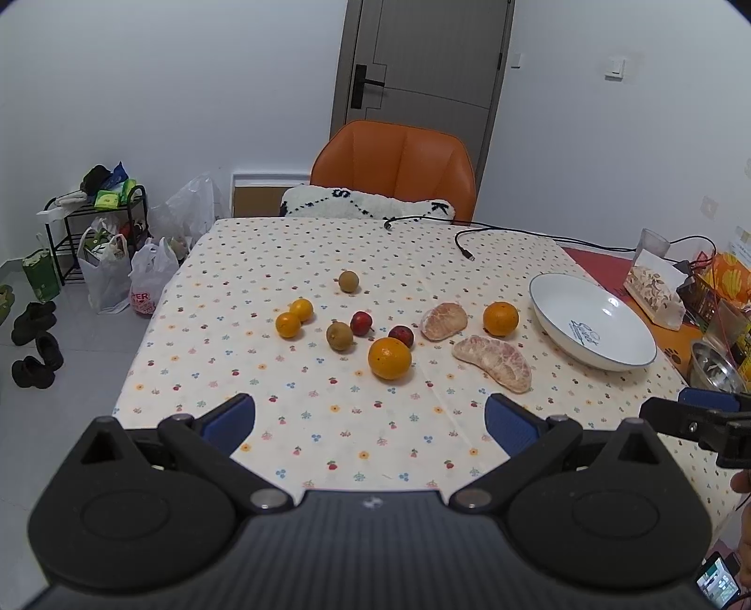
Give me the width of the large orange at pixel [389, 359], please. In cm, please. Format: JSON
Answer: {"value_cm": 3.9}
How far into the scene is the large orange at pixel [389, 359], counting from the camera? In cm, please. Format: JSON
Answer: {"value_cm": 30.3}
Figure out whether the white bowl at pixel [590, 324] or the rack at pixel [131, 204] is nearer the camera. Format: JSON
Answer: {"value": "white bowl"}
